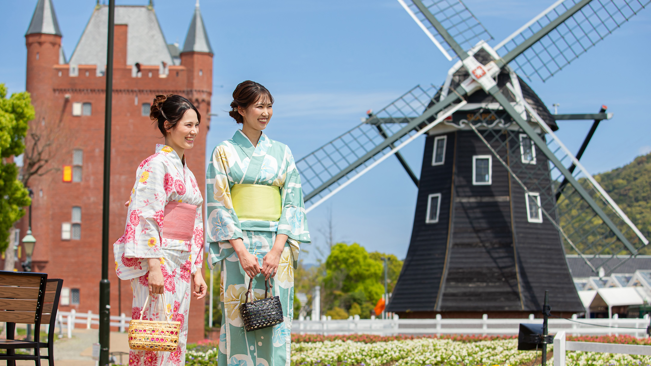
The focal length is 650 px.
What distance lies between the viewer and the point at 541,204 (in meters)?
19.0

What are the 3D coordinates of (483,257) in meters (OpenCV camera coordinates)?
(4.47, 2.11, 18.34)

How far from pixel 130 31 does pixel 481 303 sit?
88.4ft

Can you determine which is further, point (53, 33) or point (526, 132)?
point (53, 33)

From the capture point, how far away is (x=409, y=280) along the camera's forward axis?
19.2 m

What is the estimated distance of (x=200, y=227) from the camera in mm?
4352

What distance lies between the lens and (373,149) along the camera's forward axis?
60.9 feet

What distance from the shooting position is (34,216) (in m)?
33.4

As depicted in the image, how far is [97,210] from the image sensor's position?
3412 cm

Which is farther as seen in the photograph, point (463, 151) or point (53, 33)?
point (53, 33)

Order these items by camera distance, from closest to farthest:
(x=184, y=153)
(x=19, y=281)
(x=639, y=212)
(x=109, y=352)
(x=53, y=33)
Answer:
(x=19, y=281) < (x=184, y=153) < (x=109, y=352) < (x=53, y=33) < (x=639, y=212)

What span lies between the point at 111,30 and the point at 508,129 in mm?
12553

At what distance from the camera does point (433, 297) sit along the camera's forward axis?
60.1ft

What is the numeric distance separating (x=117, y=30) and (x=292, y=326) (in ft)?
76.8

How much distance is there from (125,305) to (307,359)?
26.5 meters

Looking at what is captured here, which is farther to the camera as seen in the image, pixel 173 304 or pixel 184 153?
pixel 184 153

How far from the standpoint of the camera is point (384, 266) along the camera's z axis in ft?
191

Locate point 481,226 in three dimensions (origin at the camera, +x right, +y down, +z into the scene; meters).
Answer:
(4.49, 1.25, 18.59)

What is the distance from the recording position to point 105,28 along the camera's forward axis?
3684cm

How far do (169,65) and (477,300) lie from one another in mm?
23559

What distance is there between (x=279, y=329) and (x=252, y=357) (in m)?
0.24

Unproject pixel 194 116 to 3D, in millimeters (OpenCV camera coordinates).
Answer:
(-898, -453, 4426)

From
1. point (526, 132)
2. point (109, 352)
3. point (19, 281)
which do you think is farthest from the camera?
point (526, 132)
